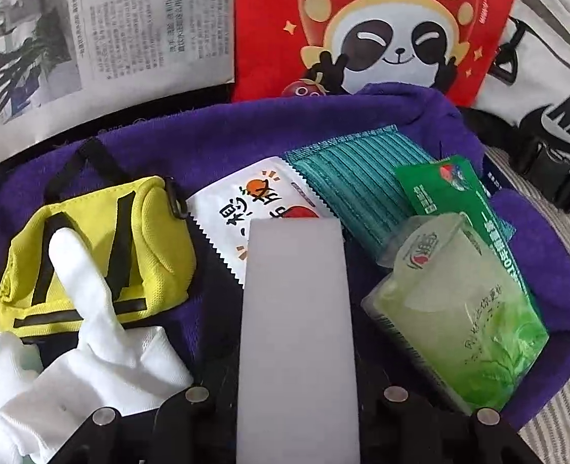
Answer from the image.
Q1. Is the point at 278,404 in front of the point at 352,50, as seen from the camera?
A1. yes

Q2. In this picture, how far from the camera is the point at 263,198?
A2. about 16cm

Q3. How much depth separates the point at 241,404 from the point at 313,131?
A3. about 12cm

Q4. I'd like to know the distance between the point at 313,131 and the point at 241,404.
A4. about 17cm

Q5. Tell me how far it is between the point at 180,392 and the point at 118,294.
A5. about 5cm

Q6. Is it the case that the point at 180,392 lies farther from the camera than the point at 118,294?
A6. no

